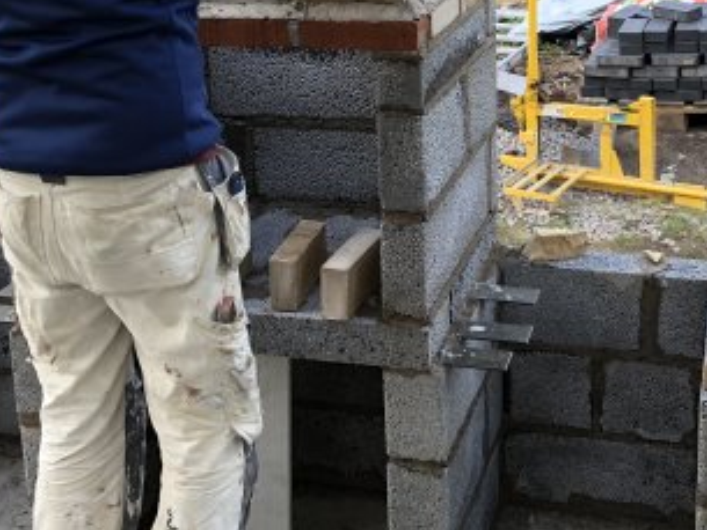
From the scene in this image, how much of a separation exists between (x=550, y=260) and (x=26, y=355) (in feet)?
5.05

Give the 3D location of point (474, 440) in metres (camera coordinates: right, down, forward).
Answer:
(0.34, 0.50, 3.78)

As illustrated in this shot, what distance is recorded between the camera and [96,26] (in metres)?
2.38

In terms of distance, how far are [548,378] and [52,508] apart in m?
1.79

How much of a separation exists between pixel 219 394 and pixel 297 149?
1.26m

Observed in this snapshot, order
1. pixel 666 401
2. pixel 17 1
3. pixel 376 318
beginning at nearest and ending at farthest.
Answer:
pixel 17 1 → pixel 376 318 → pixel 666 401

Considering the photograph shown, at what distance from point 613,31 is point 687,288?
6.02 meters

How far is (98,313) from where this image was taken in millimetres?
2685

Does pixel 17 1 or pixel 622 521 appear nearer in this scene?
pixel 17 1

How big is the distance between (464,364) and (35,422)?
121cm

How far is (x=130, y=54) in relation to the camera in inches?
94.7

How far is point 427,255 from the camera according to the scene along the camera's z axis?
10.7 ft

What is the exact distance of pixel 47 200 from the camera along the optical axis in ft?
8.25

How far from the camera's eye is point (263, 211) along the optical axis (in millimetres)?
3815

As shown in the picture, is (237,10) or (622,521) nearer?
(237,10)

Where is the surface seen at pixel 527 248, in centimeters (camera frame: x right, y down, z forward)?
(52, -5, 397)

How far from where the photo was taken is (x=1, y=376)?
4.63 m

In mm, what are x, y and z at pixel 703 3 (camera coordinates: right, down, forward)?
(2609, -1951, 9655)

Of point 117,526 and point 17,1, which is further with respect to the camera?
point 117,526

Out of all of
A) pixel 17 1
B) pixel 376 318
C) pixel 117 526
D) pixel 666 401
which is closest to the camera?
pixel 17 1

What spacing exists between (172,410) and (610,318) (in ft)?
5.65

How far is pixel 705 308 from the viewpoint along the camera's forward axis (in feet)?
12.6

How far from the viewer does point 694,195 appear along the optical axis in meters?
7.33
